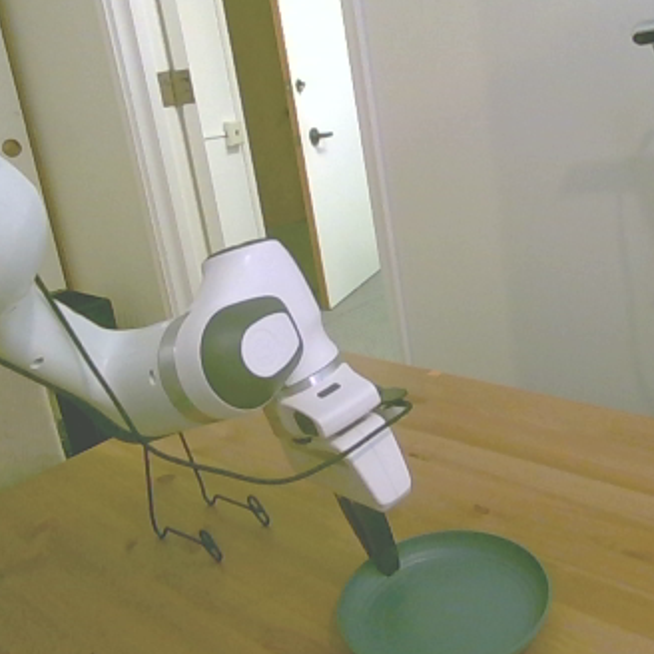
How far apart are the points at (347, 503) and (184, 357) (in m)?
0.247
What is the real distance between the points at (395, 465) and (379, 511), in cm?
10.2
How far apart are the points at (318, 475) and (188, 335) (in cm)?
23.3
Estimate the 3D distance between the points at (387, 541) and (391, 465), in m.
0.131
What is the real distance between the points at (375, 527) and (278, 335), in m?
0.233
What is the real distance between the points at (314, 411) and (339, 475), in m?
0.082
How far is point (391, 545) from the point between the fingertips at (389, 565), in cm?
2.6
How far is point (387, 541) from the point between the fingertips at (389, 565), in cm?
3.2
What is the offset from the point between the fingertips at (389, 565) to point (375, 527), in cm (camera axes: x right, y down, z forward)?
-1.2, -4.6, -2.4
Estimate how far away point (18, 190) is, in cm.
48.5
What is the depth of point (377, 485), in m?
0.665
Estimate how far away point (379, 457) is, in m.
0.669
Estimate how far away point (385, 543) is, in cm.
76.0
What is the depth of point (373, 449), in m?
0.669
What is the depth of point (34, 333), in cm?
59.3
